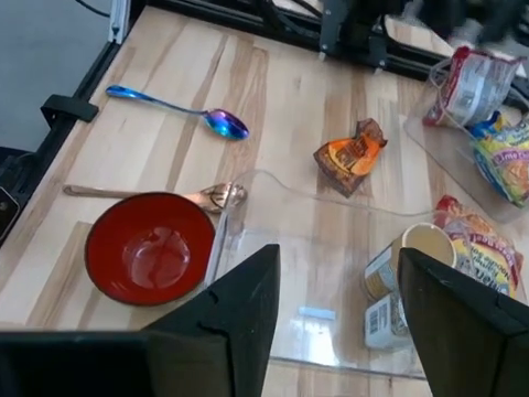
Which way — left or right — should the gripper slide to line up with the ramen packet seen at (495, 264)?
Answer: right
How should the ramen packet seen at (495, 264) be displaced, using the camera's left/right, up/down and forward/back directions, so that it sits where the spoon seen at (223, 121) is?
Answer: left by 352 mm, up by 187 mm, forward by 40 mm
